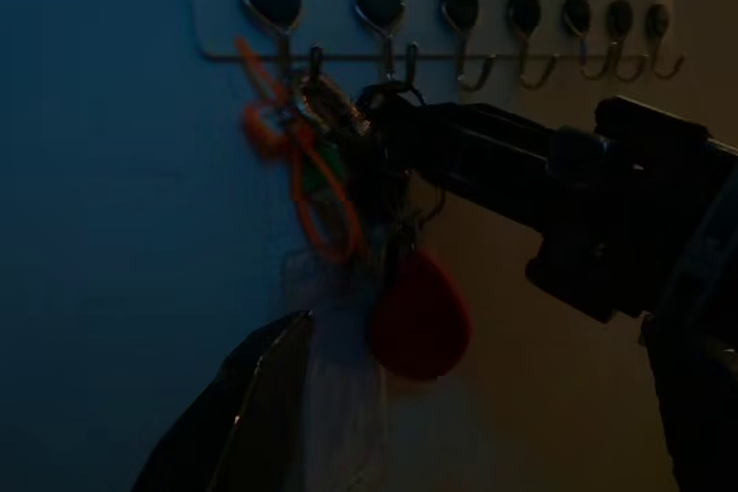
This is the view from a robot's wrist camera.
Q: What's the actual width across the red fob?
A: My estimate is 3.7 cm.
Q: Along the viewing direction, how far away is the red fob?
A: I'd estimate 19.4 cm.
